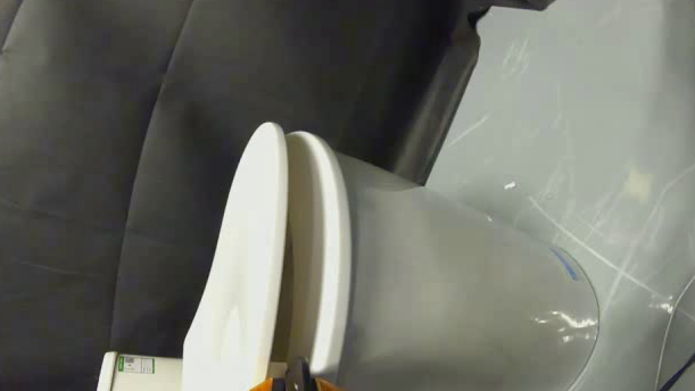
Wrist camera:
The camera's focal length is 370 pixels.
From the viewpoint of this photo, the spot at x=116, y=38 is 0.536 m away.
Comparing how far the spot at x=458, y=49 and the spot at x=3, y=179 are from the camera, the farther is the spot at x=458, y=49.
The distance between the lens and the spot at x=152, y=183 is 0.658 m.
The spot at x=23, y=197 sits 0.550 m from the camera.
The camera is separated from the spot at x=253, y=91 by 0.676 m.
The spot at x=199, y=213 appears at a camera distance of 0.716 m.
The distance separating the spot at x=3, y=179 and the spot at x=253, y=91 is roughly 0.562 m.
